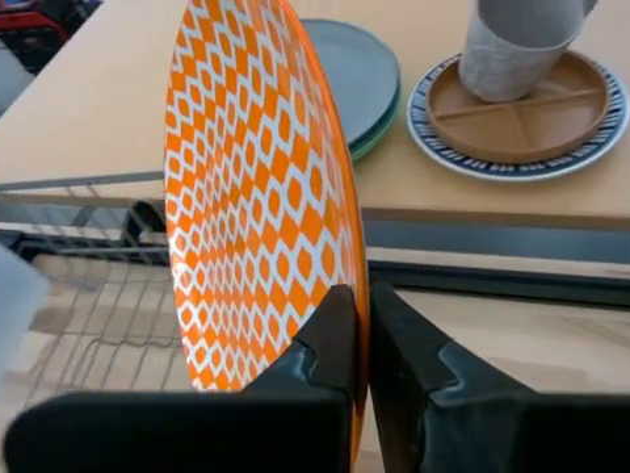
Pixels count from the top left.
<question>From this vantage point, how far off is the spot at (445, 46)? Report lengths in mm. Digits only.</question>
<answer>554</answer>
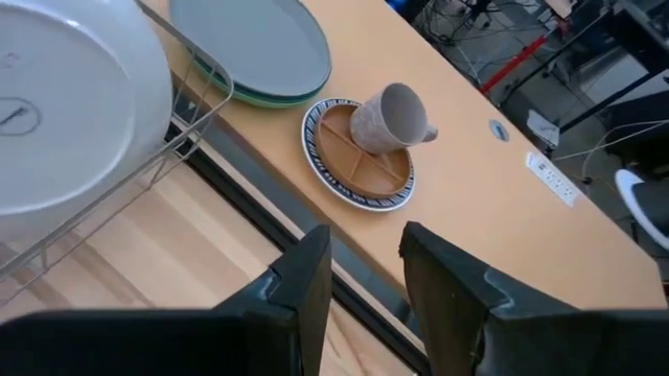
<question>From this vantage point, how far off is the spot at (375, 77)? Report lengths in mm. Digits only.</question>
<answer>724</answer>
